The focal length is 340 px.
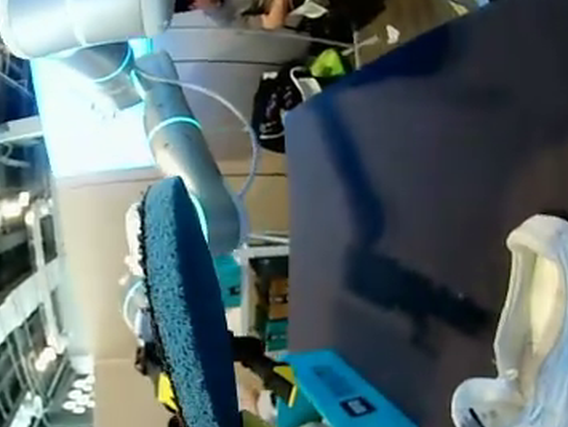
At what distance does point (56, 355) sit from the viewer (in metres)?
5.329

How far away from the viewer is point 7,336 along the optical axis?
13.200ft

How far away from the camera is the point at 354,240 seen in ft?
2.345

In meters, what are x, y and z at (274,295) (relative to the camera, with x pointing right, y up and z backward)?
(-0.059, -0.530, -2.166)

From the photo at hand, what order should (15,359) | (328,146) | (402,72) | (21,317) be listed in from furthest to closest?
(21,317)
(15,359)
(328,146)
(402,72)

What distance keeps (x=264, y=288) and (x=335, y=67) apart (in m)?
1.521

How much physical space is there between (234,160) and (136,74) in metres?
1.798

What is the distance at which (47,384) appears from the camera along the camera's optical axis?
15.593ft

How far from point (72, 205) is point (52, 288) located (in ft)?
15.721

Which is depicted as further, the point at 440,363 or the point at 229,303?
the point at 229,303

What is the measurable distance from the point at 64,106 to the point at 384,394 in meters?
1.877

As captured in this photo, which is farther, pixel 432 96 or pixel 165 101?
pixel 165 101

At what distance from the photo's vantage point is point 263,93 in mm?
1892

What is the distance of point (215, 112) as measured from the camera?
2.169 m

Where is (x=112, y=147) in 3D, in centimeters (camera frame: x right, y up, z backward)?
(-97.1, 42.3, -178.1)

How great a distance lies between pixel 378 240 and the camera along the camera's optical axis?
631 millimetres

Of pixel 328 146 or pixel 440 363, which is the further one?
pixel 328 146

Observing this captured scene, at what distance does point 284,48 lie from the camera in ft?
6.841

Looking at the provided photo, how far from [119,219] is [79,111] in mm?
896

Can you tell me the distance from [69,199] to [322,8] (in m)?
1.994

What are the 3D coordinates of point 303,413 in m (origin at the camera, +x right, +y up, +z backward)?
(0.066, -0.522, -0.785)

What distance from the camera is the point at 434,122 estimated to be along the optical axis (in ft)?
1.558

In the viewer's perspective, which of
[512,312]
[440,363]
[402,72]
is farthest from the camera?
[402,72]
